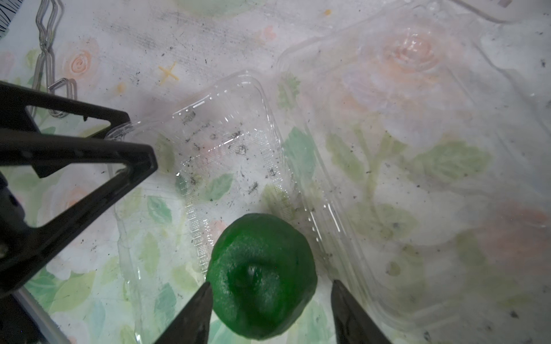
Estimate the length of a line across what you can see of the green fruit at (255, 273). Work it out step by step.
Actual size: about 6.6 cm
Edges: (214, 246), (305, 306)
Apparent size = sqrt((305 - 214)^2 + (306 - 246)^2) = 109 px
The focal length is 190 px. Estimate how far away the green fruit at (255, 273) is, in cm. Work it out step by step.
Distance = focal length * actual size / apparent size = 190 * 6.6 / 109 = 11.5 cm
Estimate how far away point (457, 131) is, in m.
0.151
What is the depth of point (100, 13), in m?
0.250
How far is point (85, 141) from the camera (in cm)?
9.4
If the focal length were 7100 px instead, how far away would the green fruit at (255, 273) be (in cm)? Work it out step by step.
Distance = focal length * actual size / apparent size = 7100 * 6.6 / 109 = 429.9 cm
